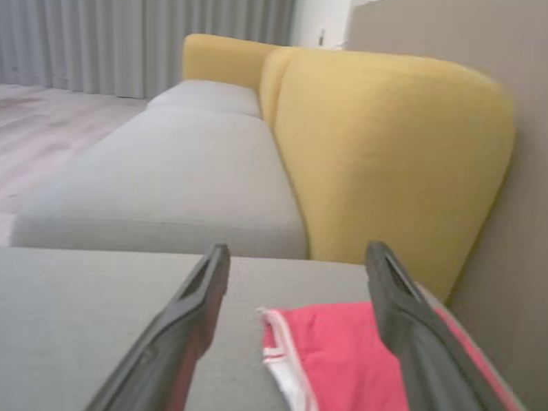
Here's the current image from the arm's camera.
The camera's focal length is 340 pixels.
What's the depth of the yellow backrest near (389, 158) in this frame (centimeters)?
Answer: 56.3
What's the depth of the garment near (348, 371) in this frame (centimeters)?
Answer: 26.2
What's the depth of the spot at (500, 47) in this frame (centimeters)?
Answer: 67.8
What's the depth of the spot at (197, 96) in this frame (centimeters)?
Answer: 195.6
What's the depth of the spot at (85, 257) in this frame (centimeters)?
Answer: 44.9
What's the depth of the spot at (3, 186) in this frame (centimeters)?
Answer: 142.8
